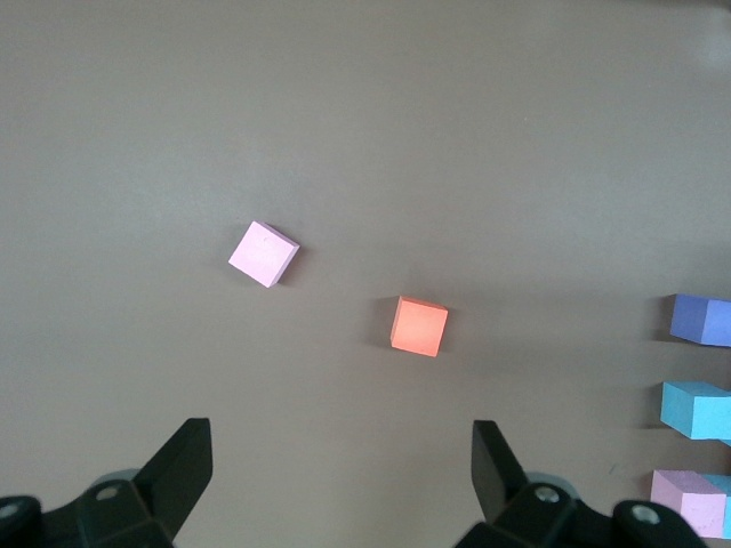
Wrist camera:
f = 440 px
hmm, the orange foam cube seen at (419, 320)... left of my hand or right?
Right, judging by the image.
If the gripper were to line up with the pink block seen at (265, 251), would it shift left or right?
For the pink block seen at (265, 251), it's left.
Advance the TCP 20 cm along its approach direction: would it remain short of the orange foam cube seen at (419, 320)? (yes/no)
yes
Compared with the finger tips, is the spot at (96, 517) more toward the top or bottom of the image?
The spot at (96, 517) is closer to the bottom edge than the finger tips.
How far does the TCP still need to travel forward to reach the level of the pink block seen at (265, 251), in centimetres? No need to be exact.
40 cm along the approach axis.
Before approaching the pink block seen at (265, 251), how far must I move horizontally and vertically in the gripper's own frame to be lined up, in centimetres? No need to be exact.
Shift 12 cm left and 6 cm up.
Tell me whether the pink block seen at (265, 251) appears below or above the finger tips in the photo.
In the photo, the pink block seen at (265, 251) is above the finger tips.
